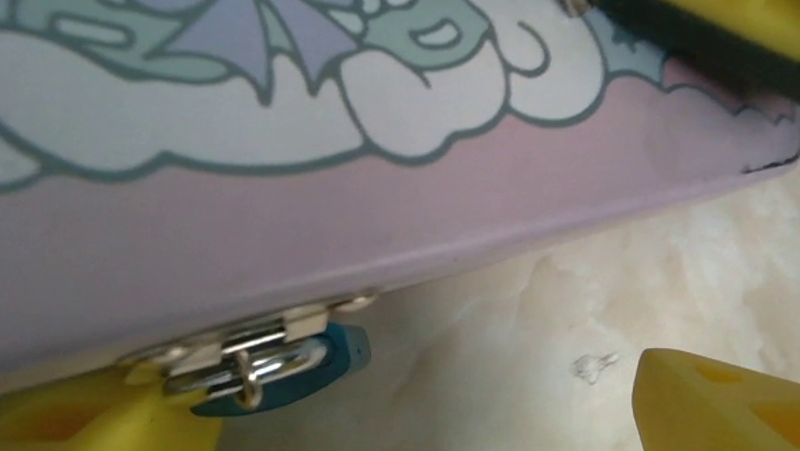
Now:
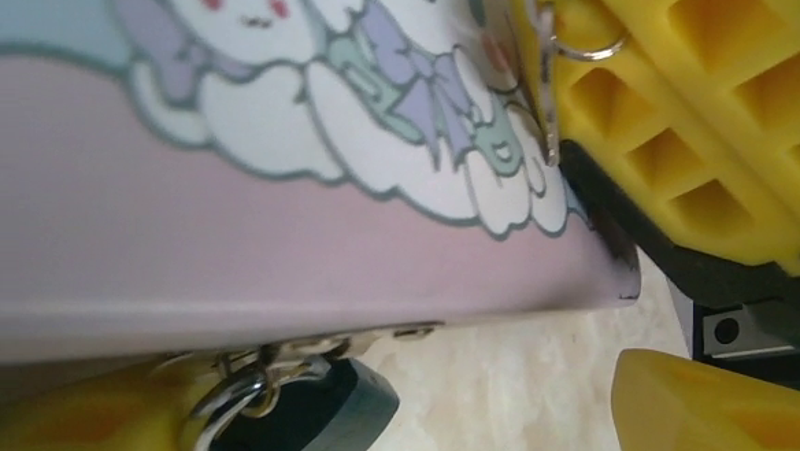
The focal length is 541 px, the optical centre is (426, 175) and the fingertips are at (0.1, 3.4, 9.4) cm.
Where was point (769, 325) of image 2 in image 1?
out of view
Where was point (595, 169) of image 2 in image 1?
out of view
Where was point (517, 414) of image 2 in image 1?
[731, 283]
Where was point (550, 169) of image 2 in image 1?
[569, 25]
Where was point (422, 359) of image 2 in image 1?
[588, 253]
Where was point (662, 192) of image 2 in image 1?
out of view
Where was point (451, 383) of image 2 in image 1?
[630, 269]
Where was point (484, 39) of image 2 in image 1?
out of view
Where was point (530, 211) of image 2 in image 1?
[507, 102]
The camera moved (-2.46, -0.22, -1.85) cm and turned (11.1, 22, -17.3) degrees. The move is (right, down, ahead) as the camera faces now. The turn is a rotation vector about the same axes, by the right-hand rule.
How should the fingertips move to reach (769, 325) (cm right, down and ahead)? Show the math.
Match in image 1: out of view, so can't triangulate
Depth ≈ 8.4 cm
Right of the camera = (x − centre x) × depth ÷ focal length = (769 − 426) × 8.4 ÷ 541 = 5.3 cm
Down from the camera = (y − centre y) × depth ÷ focal length = (325 − 175) × 8.4 ÷ 541 = 2.3 cm
From the fingertips = (right, down, depth) − fingertips = (5.3, 2.3, 8.4) − (0.1, 3.4, 9.4) = (5.2, -1.1, -1.0) cm
Would closing now pinch that exact spot? no
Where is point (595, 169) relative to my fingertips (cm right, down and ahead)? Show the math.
Match in image 1: out of view, so can't triangulate
Depth ≈ 8.6 cm
Right of the camera = (x − centre x) × depth ÷ focal length = (595 − 426) × 8.6 ÷ 541 = 2.7 cm
Down from the camera = (y − centre y) × depth ÷ focal length = (169 − 175) × 8.6 ÷ 541 = -0.1 cm
From the fingertips = (right, down, depth) − fingertips = (2.7, -0.1, 8.6) − (0.1, 3.4, 9.4) = (2.6, -3.5, -0.8) cm
Would closing now pinch that exact spot? no
